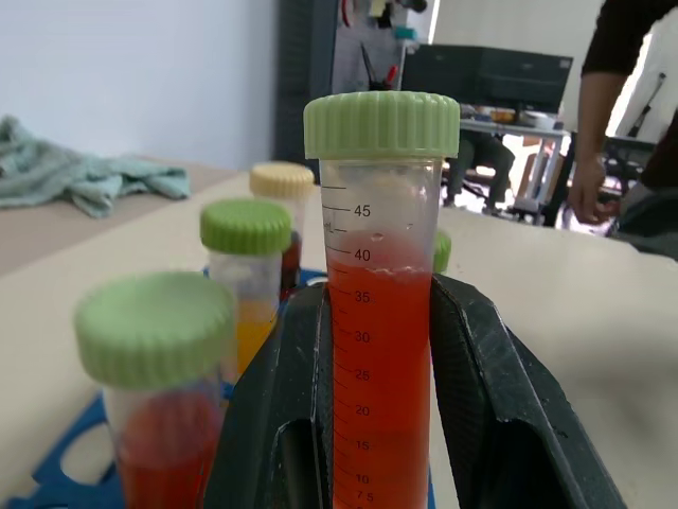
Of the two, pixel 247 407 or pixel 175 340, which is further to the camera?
pixel 175 340

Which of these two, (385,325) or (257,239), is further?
(257,239)

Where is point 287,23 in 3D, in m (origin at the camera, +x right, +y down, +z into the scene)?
(-0.125, -0.582, 1.017)

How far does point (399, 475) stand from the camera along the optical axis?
0.322 feet

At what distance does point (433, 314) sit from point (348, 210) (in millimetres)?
30

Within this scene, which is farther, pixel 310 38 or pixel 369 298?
pixel 310 38

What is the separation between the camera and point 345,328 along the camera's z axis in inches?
3.67

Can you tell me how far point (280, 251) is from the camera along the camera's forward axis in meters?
0.162

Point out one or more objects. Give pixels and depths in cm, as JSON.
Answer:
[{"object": "red test tube", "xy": [381, 351], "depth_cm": 9.3}, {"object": "person", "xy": [602, 104], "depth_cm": 73.8}]

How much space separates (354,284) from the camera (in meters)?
0.090

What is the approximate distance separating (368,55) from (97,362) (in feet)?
4.075

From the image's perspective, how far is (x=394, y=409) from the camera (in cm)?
9.6

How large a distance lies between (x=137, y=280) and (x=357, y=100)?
0.074 metres

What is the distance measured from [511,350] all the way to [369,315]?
0.105 feet

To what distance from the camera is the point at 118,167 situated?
1.738 feet

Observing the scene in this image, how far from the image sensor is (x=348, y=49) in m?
1.006

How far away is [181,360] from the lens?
88mm

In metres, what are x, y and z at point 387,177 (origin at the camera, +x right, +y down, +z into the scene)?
(0.010, -0.016, 0.082)
